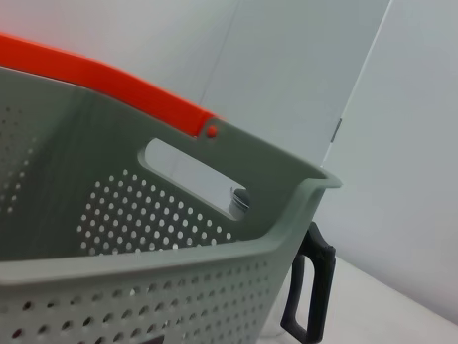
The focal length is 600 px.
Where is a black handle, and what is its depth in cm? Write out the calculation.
Pixel: (314, 247)
Endpoints: (291, 279), (330, 287)
Span in the image = √((330 − 291)² + (287 − 279)²) = 40 px
Physical span ≈ 3.8 cm
Depth = focal length × physical span / span in the image = 600 × 3.8 / 40 = 57.0 cm
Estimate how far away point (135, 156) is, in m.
0.495
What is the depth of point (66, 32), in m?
0.502
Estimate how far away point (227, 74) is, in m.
0.696
